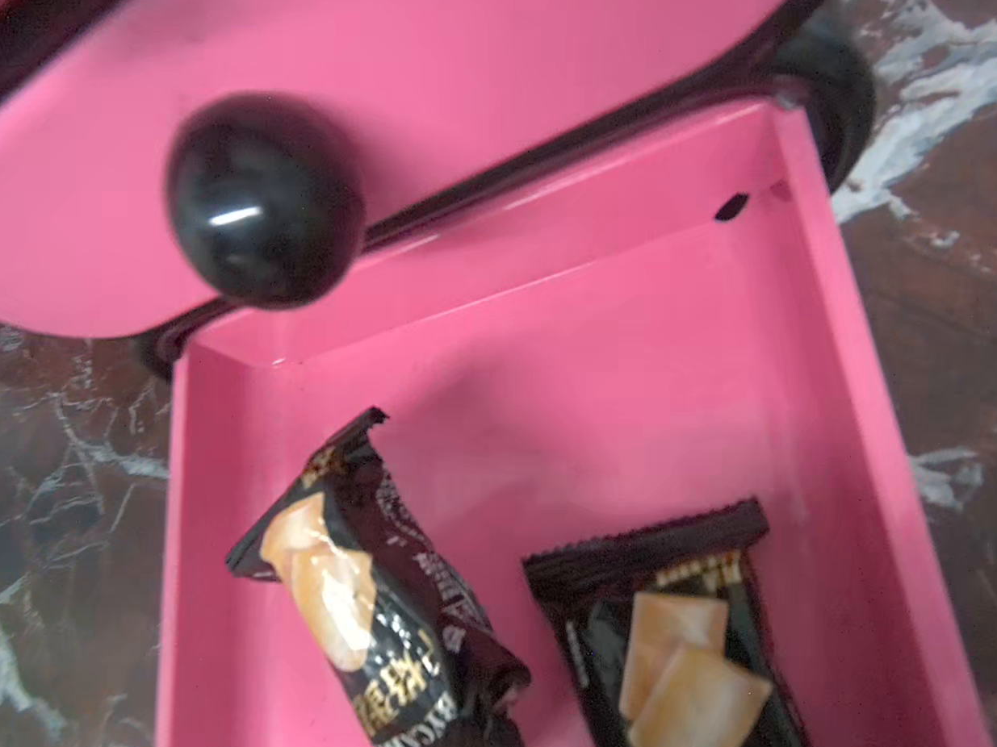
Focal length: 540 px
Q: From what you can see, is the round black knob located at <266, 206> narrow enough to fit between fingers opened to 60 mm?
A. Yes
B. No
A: A
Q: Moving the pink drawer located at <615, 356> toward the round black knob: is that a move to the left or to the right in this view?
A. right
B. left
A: B
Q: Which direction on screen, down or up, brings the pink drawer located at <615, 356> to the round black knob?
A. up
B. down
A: A
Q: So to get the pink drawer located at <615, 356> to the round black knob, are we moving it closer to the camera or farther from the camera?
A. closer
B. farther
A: A
